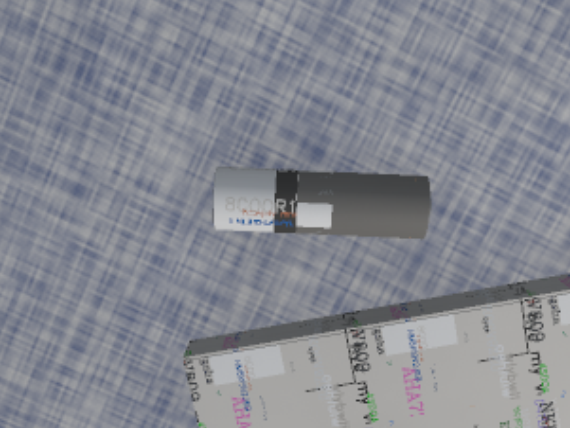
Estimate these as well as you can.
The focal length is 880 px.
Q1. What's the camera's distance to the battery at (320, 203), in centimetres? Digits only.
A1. 28.4

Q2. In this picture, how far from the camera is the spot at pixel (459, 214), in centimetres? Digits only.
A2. 30.5

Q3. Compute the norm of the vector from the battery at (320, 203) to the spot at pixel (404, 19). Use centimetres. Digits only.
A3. 6.7

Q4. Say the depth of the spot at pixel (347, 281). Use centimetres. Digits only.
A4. 31.0

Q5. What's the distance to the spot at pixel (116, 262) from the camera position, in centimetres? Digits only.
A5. 31.1

